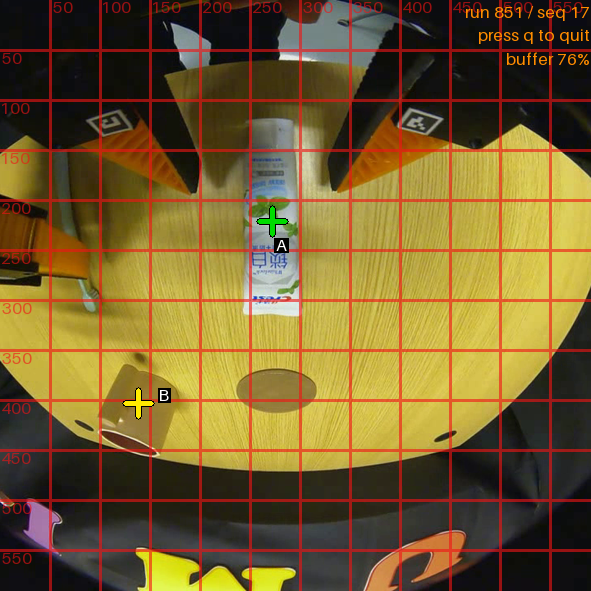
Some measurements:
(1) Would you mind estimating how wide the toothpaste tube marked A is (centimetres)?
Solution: ~3.0 centimeters
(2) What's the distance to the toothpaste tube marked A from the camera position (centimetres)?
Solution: ~13.9 centimeters
